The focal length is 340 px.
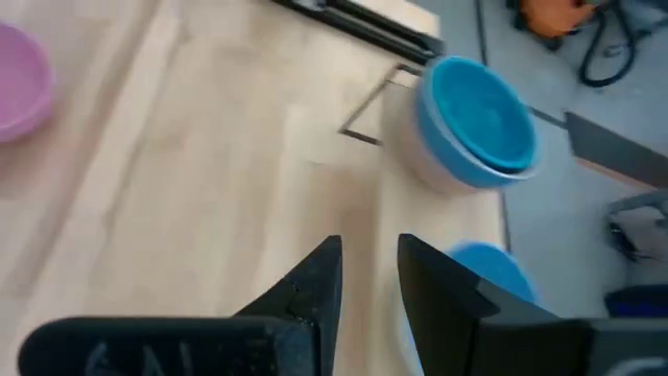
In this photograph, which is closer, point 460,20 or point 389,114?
point 389,114

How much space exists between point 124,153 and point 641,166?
11.927 feet

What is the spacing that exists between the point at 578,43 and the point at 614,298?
7.755ft

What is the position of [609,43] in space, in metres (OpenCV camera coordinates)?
(2.399, -1.289, 2.928)

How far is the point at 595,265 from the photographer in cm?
209.1

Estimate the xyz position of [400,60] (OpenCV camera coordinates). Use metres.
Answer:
(0.142, -0.284, 0.732)

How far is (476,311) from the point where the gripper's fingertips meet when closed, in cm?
5.2

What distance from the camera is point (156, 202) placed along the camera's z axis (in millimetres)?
436

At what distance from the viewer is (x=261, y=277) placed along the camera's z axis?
457mm

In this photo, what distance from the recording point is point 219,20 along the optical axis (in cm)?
57.5

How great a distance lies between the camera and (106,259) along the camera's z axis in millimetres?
393

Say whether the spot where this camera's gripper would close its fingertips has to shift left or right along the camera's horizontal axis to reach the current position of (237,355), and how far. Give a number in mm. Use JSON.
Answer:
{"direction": "left", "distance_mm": 21}

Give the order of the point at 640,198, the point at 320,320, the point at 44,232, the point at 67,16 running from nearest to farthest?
1. the point at 320,320
2. the point at 44,232
3. the point at 67,16
4. the point at 640,198

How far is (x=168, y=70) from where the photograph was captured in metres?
0.505

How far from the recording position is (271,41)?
606mm

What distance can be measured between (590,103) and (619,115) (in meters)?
0.386

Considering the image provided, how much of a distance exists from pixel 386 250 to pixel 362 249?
0.157 meters

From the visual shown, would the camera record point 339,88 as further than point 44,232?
Yes

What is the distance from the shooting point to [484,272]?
1.131 ft

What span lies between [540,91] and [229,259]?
2.869 meters

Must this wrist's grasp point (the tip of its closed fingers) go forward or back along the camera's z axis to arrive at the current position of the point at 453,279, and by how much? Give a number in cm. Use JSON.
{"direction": "back", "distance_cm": 3.6}

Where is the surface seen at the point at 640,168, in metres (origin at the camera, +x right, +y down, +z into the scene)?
(2.496, -0.179, 2.733)

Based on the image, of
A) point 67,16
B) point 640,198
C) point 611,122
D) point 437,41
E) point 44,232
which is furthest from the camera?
point 611,122

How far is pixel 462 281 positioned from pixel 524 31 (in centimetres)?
343.8

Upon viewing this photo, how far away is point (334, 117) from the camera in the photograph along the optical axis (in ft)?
1.980

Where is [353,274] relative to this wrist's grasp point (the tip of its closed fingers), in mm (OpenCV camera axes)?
(17, 108, 405)

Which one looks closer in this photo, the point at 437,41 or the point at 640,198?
the point at 437,41
